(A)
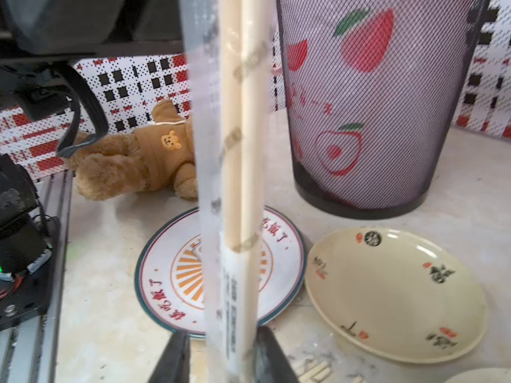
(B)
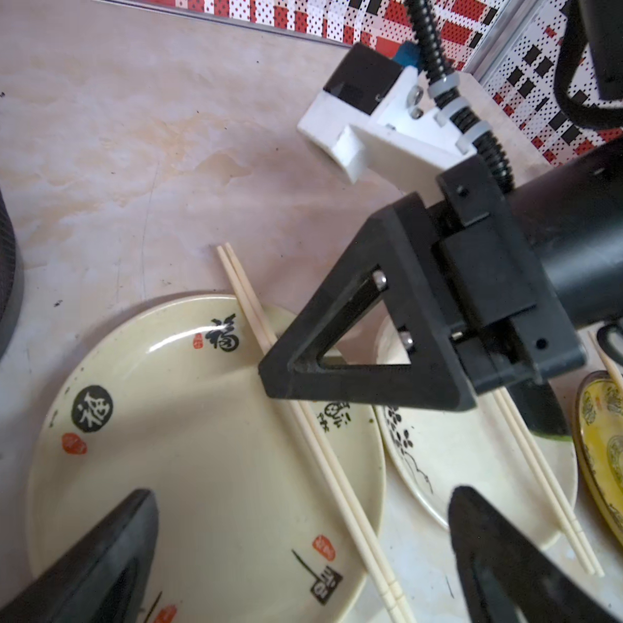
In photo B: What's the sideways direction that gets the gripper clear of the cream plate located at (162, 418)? right
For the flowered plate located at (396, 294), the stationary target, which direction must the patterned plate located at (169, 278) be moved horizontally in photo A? right
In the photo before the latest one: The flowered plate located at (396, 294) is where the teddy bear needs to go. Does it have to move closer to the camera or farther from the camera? closer
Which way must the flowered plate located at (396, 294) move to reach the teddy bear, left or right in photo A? left
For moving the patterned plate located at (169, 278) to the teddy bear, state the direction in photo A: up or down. up
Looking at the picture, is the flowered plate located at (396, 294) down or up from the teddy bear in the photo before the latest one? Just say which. down
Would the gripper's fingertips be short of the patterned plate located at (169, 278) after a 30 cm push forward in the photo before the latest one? no
